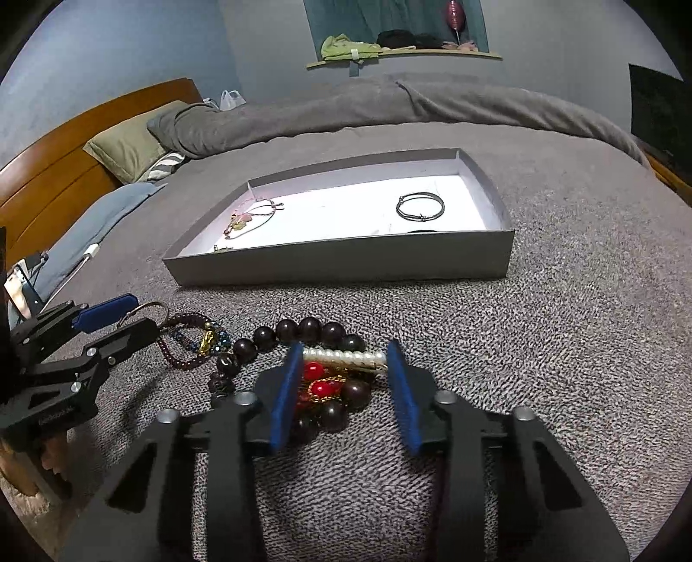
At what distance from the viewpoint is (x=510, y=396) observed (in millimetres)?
94

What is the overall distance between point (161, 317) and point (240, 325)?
0.314 feet

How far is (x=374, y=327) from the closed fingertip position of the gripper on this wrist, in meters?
0.029

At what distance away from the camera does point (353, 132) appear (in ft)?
1.960

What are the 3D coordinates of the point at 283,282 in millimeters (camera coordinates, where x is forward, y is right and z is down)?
(195, -44, -1)

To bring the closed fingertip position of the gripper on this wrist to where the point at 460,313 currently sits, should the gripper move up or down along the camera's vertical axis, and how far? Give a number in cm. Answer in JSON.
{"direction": "up", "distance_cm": 2.0}

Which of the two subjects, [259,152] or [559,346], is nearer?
[559,346]

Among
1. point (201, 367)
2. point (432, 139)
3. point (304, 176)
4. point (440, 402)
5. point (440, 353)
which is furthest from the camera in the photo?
point (432, 139)

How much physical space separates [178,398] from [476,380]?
0.547ft

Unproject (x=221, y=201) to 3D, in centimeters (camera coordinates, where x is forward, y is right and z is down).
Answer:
(30.5, -15.5, -10.5)

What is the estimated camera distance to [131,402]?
0.419 feet

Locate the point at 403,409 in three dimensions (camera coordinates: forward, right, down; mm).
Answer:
(78, 20, 41)

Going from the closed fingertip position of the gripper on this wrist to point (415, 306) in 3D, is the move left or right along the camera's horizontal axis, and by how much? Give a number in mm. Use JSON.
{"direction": "right", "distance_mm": 41}

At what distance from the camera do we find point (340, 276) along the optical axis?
0.181 meters

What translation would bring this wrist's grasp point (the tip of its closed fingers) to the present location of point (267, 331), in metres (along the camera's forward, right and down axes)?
(0.025, -0.046, -0.008)

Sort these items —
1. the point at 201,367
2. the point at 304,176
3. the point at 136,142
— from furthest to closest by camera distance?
the point at 136,142
the point at 304,176
the point at 201,367

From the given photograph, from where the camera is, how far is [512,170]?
0.285 meters

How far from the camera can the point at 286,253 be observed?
175 mm

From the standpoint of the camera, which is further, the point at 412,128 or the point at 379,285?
the point at 412,128

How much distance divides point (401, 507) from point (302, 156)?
0.573 m

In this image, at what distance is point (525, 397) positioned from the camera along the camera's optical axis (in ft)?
0.300

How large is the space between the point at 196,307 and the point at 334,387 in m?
0.154

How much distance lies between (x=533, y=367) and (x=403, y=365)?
71mm

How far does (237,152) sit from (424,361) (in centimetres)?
85.9

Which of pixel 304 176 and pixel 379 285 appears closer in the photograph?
pixel 379 285

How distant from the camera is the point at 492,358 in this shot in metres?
0.114

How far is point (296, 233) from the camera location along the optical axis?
260 millimetres
